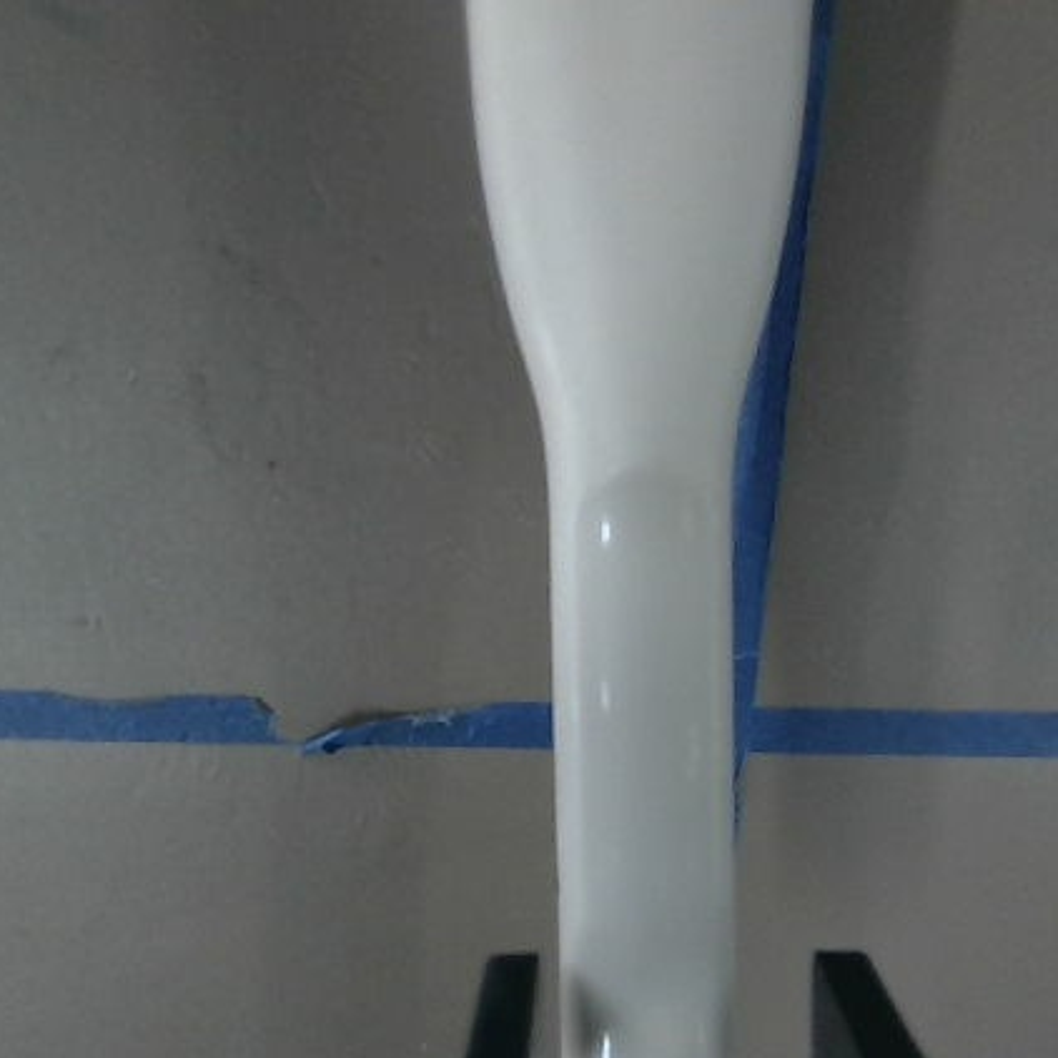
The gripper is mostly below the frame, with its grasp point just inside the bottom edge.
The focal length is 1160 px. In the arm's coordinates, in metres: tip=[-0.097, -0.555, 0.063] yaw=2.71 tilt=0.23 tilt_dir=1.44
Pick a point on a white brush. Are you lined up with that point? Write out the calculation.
White brush: pixel (633, 119)
Spot straight below the gripper: (678, 1024)
Error right in the image ≈ -0.001 m
Error up in the image ≈ 0.119 m
Image right, in the arm's axes = (cos(yaw), sin(yaw)) = (cos(2.71), sin(2.71)) = (-0.908, 0.418)
Image up, in the arm's axes = (-sin(yaw), cos(yaw)) = (-0.418, -0.908)
Move = error right · image right + error up · image up = -0.001 · (-0.908, 0.418) + 0.119 · (-0.418, -0.908) = (-0.049, -0.108) m
New position = tip + move = (-0.097, -0.555) + (-0.049, -0.108) = (-0.146, -0.663) m
Length of the move = √((-0.049)² + (-0.108)²) = 0.119 m
Lined up (within 0.02 m)? 0.119 ≥ 0.02, so no
